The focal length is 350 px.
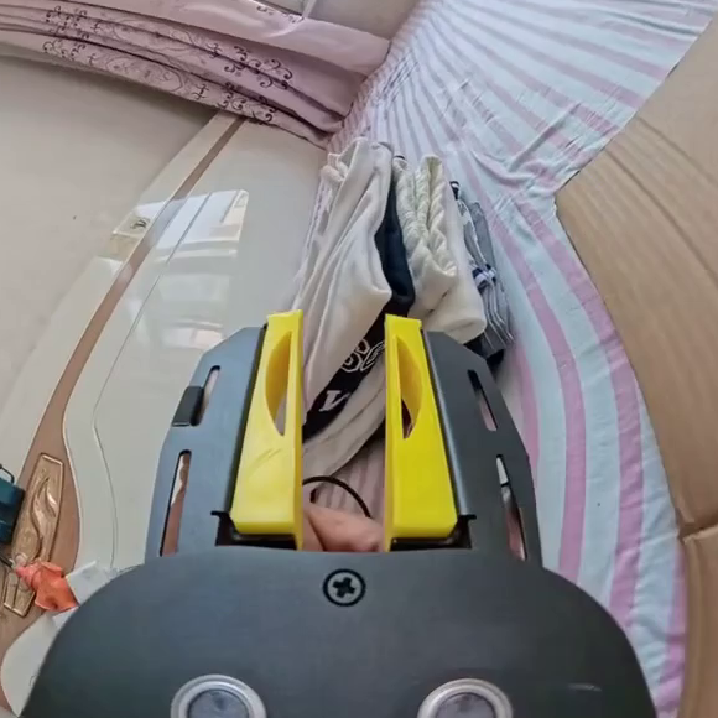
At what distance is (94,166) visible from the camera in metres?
0.87

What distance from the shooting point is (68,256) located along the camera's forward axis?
70.5 centimetres

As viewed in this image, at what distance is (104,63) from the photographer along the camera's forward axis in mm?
956

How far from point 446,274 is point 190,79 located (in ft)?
5.43

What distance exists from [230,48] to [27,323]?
1331mm

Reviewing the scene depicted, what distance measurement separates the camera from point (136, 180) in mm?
927

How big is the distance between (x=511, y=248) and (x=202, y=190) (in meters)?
1.00

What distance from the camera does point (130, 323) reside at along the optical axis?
26.25 inches

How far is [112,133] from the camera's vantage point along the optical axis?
0.97m

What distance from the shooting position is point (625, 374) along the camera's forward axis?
0.633 ft

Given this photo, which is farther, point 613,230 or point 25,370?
point 25,370

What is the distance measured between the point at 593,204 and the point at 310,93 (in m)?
1.47

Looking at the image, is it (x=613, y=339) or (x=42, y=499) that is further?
(x=42, y=499)

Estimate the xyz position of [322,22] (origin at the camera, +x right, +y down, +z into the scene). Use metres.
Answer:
(-0.122, -1.349, 0.987)

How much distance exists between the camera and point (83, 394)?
1.834 ft

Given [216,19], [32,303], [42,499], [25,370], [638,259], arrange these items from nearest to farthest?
[638,259]
[42,499]
[25,370]
[32,303]
[216,19]

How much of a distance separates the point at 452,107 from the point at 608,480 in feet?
2.06

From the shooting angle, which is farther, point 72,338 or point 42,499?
point 72,338

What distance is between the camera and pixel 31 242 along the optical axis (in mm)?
662

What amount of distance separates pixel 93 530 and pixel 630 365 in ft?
2.46

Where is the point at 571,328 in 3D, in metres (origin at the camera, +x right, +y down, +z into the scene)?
(0.170, -0.020, 0.251)

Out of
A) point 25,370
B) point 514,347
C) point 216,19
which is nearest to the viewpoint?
point 514,347

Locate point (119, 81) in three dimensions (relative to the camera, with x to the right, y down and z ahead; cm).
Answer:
(-119.5, -137.0, 111.5)
